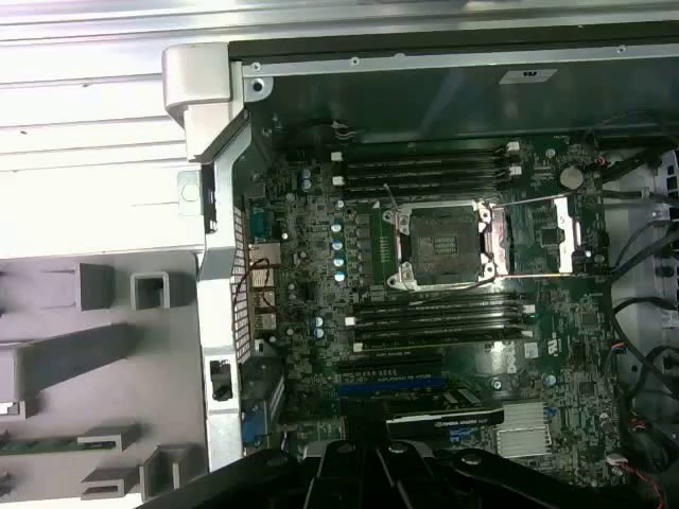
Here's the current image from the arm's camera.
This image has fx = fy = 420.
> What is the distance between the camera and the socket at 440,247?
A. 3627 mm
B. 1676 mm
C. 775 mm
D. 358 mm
D. 358 mm
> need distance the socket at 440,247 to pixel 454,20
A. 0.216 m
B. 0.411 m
A. 0.216 m
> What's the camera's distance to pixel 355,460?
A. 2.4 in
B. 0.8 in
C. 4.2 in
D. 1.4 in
C. 4.2 in
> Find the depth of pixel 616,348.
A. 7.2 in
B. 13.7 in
B. 13.7 in
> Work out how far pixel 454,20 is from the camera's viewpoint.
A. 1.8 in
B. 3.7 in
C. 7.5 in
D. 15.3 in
D. 15.3 in
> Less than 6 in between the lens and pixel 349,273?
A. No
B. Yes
A. No
